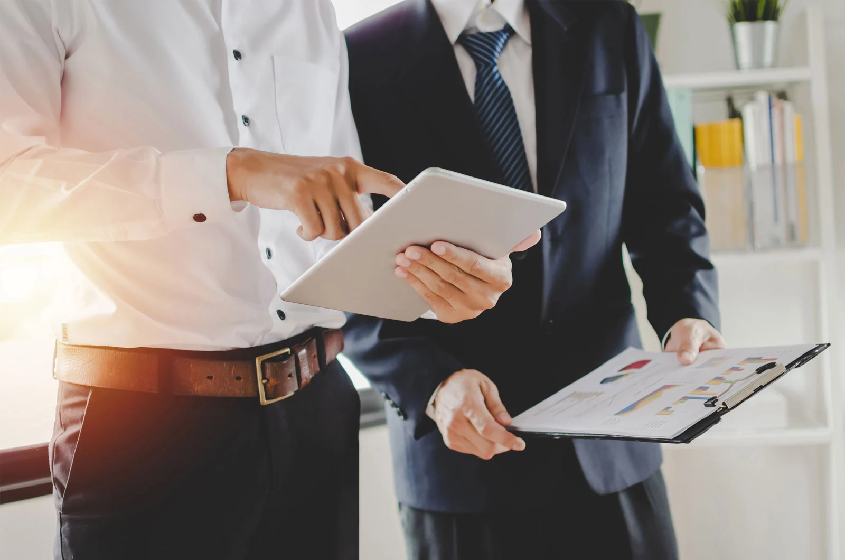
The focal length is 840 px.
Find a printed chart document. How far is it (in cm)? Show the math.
Location: (659, 392)
Edges: (509, 428), (826, 347)
Span in pixels = sqrt((826 - 509)^2 + (428 - 347)^2) = 327 px
Actual span ≈ 34.4 cm
Depth = focal length * actual span / span in pixels = 840 * 34.4 / 327 = 88.4 cm
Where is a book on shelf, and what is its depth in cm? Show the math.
Location: (754, 176)
Edges: (756, 93), (756, 247)
Span in pixels = 247 - 93 = 154 px
Actual span ≈ 29.5 cm
Depth = focal length * actual span / span in pixels = 840 * 29.5 / 154 = 160.9 cm
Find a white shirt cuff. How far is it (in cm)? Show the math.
Location: (194, 187)
Edges: (186, 227), (203, 149)
Span in pixels = sqrt((203 - 186)^2 + (227 - 149)^2) = 80 px
Actual span ≈ 7.2 cm
Depth = focal length * actual span / span in pixels = 840 * 7.2 / 80 = 75.6 cm
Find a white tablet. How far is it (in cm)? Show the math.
Location: (418, 226)
Edges: (284, 299), (560, 201)
Span in pixels = sqrt((560 - 284)^2 + (299 - 201)^2) = 293 px
Actual span ≈ 26.6 cm
Depth = focal length * actual span / span in pixels = 840 * 26.6 / 293 = 76.3 cm
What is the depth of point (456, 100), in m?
1.159
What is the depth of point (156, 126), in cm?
84.8
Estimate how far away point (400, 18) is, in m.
1.247
